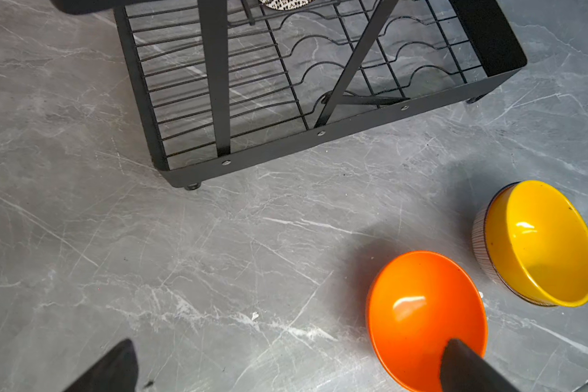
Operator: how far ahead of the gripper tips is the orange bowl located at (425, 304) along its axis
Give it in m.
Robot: 0.165 m from the fingertips.
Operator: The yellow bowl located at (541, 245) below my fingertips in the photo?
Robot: No.
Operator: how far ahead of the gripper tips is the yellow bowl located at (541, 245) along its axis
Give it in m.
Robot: 0.205 m from the fingertips.
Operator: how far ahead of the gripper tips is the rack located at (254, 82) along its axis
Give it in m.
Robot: 0.316 m from the fingertips.
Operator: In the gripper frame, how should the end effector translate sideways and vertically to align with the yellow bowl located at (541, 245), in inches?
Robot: The alignment correction needed for the yellow bowl located at (541, 245) in the gripper's frame is 10.4 in right and 4.8 in down.
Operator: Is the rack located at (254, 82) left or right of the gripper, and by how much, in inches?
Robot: Close to 1.8 in left.
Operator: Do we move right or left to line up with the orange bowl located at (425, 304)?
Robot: Right, that's it.
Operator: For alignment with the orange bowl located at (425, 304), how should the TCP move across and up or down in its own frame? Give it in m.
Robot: To center the orange bowl located at (425, 304) on the tool axis, the gripper moves 0.133 m right and 0.159 m down.
